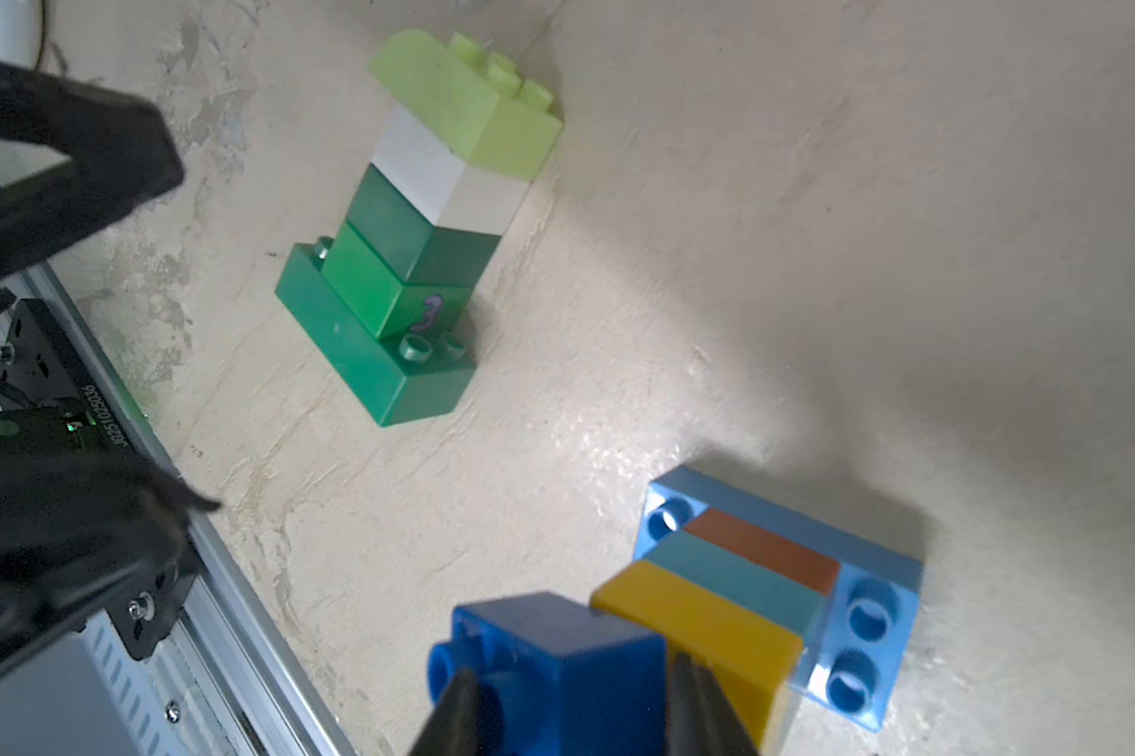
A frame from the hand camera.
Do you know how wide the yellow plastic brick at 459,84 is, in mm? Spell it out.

twenty-eight millimetres

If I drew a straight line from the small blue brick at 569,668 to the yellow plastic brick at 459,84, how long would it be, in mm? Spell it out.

one hundred forty-three millimetres

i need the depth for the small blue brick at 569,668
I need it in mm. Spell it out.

seventy-nine millimetres

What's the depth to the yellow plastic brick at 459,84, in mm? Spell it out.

one hundred seventy-five millimetres

